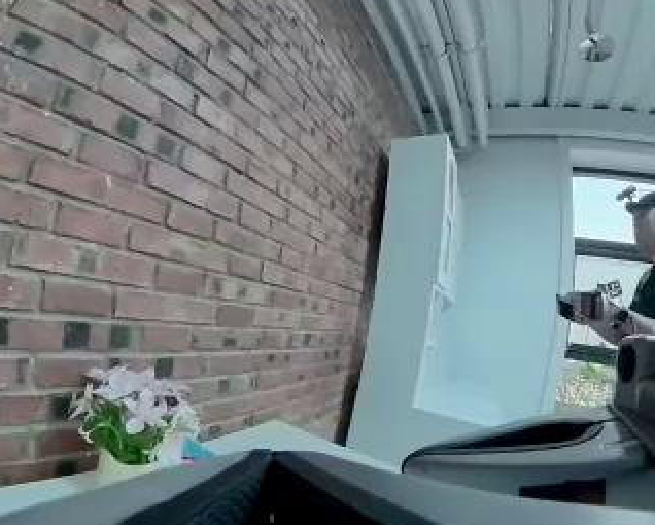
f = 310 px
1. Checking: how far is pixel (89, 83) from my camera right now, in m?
around 0.360 metres
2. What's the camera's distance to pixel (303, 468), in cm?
around 8.1 centimetres
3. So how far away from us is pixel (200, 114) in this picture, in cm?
around 55.9 centimetres
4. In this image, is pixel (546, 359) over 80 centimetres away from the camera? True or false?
true
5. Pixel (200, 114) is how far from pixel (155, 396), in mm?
around 525 millimetres
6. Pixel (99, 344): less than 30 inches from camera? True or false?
true
